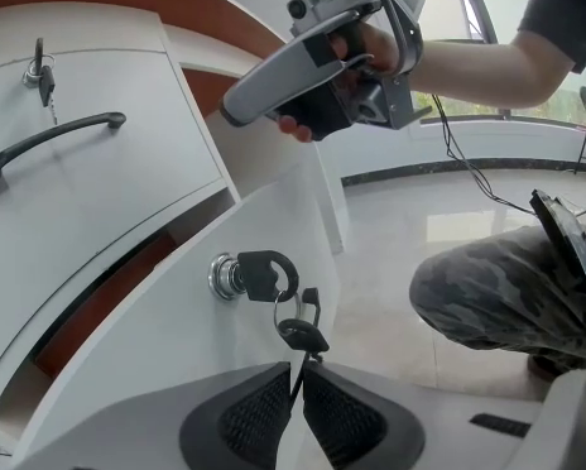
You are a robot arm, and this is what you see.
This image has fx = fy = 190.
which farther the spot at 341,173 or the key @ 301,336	the spot at 341,173
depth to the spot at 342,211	975 mm
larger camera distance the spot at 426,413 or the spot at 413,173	the spot at 413,173
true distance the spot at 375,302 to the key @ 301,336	521 mm
